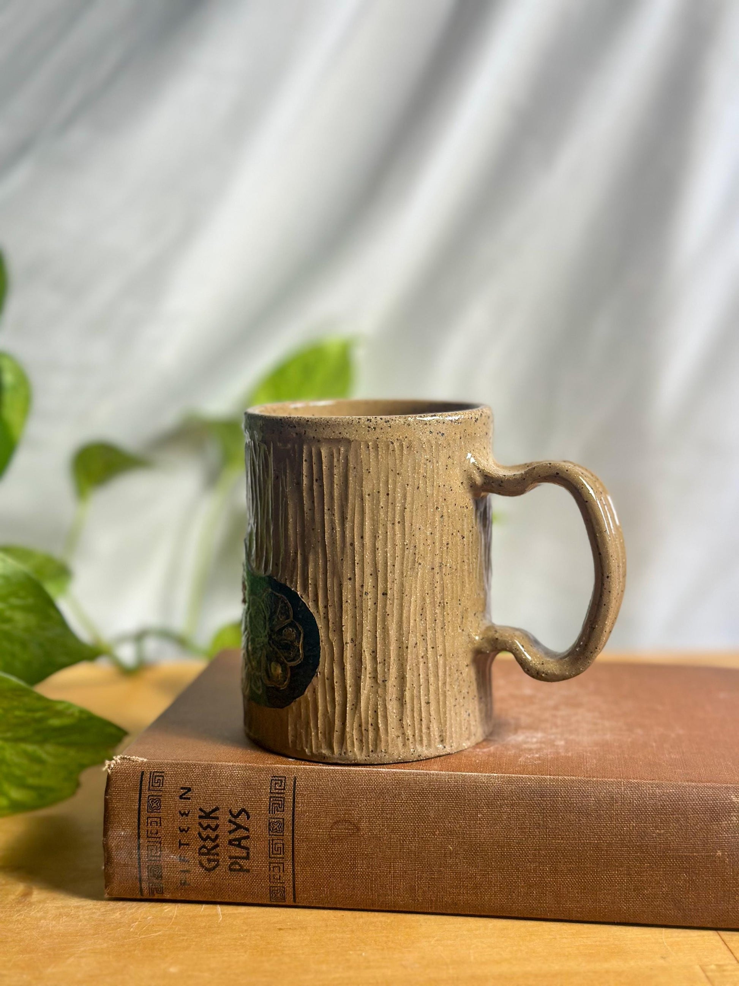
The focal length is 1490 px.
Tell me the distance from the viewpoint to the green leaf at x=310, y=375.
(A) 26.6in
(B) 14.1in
A
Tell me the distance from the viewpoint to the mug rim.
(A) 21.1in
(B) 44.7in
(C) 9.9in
A
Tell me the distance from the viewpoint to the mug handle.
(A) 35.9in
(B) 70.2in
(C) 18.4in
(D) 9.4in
C
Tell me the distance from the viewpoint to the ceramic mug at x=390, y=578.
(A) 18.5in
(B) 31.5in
A
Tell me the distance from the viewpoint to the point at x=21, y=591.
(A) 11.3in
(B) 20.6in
B
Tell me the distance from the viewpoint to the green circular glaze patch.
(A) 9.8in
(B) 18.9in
B
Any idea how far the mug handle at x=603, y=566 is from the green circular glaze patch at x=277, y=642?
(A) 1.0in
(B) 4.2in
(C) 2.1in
B
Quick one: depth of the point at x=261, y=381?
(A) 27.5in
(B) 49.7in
A
